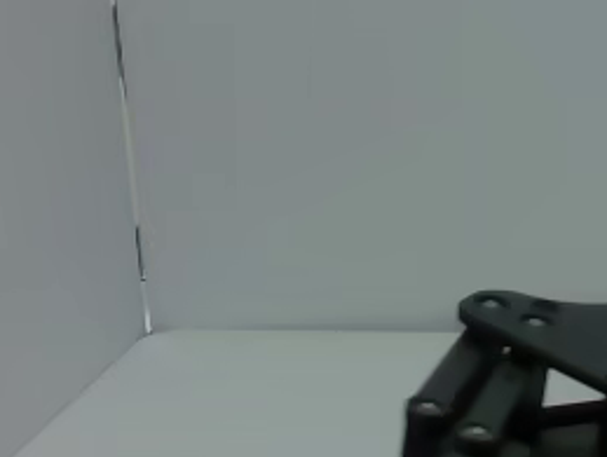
Question: Compare the depth of the spot at pixel (x=45, y=205) and the spot at pixel (x=172, y=296). Which is farther?
Answer: the spot at pixel (x=172, y=296)

Question: Which is farther away in this picture, the spot at pixel (x=282, y=305) or the spot at pixel (x=340, y=441)?
Answer: the spot at pixel (x=282, y=305)

Question: What distance is the spot at pixel (x=26, y=404) from the camera at?
Answer: 77.0 cm

Question: For this image, is the spot at pixel (x=80, y=240) less than 100 cm away from the camera?
Answer: yep

